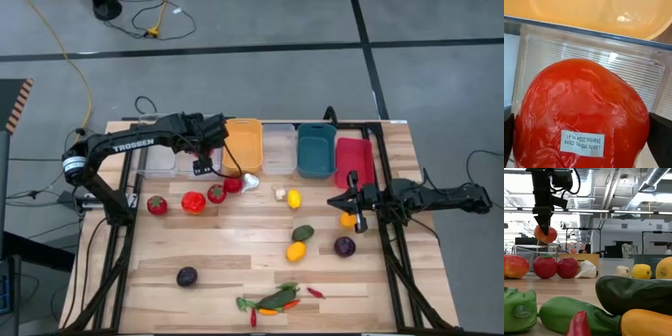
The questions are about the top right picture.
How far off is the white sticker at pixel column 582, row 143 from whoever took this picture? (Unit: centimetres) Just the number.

8.1

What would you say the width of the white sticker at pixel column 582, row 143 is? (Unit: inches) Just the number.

0.4

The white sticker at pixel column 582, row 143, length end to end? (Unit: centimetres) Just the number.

1.9

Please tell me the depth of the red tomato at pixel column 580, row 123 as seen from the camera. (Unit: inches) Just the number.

3.2

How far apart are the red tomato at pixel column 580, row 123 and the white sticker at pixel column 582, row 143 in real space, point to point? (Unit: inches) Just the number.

0.3

